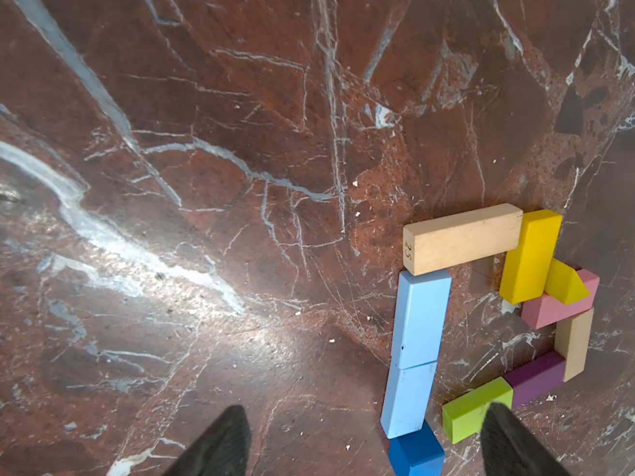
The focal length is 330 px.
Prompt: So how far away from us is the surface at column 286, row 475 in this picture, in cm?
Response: I'd say 24 cm.

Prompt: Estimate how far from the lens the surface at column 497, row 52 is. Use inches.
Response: 6 in, roughly.

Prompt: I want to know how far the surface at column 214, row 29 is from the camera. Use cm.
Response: Estimated at 13 cm.

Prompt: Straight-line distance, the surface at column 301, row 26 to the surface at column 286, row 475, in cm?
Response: Somewhere around 26 cm.

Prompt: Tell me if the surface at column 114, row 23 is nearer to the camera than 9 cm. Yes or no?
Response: No

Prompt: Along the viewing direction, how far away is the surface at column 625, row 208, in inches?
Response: I'd estimate 9 in.

